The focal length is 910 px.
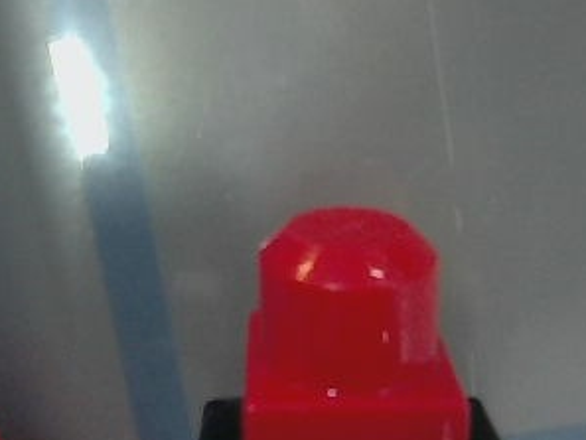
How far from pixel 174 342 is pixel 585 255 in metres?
0.073

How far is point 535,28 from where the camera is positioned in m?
0.148

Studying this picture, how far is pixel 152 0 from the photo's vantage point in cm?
14.5

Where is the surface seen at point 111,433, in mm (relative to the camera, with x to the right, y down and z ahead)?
(-33, 38, 170)

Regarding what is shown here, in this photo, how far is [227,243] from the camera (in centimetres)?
15.9

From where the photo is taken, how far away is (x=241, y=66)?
0.489ft

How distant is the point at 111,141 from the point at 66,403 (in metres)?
0.049

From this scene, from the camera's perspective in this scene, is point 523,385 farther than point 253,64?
Yes

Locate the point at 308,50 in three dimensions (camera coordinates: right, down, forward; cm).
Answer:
(0.3, -2.8, 14.9)

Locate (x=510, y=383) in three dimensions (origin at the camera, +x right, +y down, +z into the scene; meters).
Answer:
(0.039, 0.029, 0.170)

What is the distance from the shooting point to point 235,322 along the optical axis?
0.164 m

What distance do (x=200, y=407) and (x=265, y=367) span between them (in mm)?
37

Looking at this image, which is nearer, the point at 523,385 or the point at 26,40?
the point at 26,40

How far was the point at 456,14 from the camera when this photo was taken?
5.80 inches

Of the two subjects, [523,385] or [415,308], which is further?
[523,385]

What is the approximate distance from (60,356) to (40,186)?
31mm

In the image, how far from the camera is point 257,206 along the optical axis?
157mm

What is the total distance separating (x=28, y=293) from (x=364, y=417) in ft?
0.217

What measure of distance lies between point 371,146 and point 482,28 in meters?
0.027

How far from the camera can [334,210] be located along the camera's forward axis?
0.477 ft

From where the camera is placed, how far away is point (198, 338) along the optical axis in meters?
0.165
